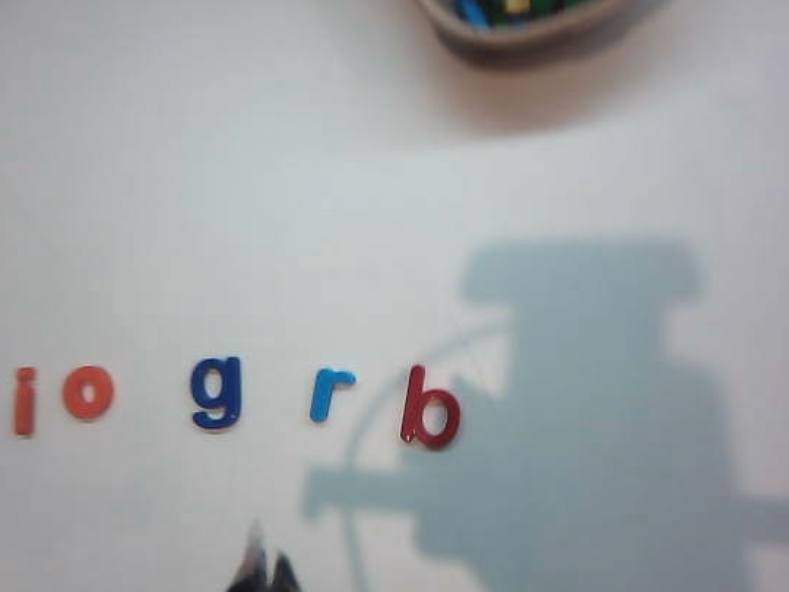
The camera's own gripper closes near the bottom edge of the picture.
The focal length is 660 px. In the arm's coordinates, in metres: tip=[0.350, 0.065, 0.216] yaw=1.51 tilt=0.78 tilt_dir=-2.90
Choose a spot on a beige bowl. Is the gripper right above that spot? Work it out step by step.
Beige bowl: pixel (566, 22)
Going straight down, the gripper lands at: (442, 488)
Gap right in the image: about 0.053 m
Gap up in the image: about 0.172 m
Image right, in the arm's axes = (cos(yaw), sin(yaw)) = (cos(1.51), sin(1.51)) = (0.061, 0.998)
Image up, in the arm's axes = (-sin(yaw), cos(yaw)) = (-0.998, 0.061)
Move = gap right * image right + gap up * image up = 0.053 * (0.061, 0.998) + 0.172 * (-0.998, 0.061) = (-0.168, 0.063) m
New position = tip + move = (0.350, 0.065) + (-0.168, 0.063) = (0.182, 0.128) m
Distance to move = sqrt((-0.168)^2 + 0.063^2) = 0.179 m
Lined up (within 0.02 m)? 0.179 >= 0.02, so no
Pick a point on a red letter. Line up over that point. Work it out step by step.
Red letter: pixel (417, 398)
Going straight down, the gripper lands at: (442, 488)
Gap right in the image: about -0.009 m
Gap up in the image: about 0.036 m
Image right, in the arm's axes = (cos(yaw), sin(yaw)) = (cos(1.51), sin(1.51)) = (0.061, 0.998)
Image up, in the arm's axes = (-sin(yaw), cos(yaw)) = (-0.998, 0.061)
Move = gap right * image right + gap up * image up = -0.009 * (0.061, 0.998) + 0.036 * (-0.998, 0.061) = (-0.036, -0.007) m
New position = tip + move = (0.350, 0.065) + (-0.036, -0.007) = (0.314, 0.058) m
Distance to move = sqrt((-0.036)^2 + (-0.007)^2) = 0.037 m
Lined up to begin with (within 0.02 m)? 0.037 >= 0.02, so no
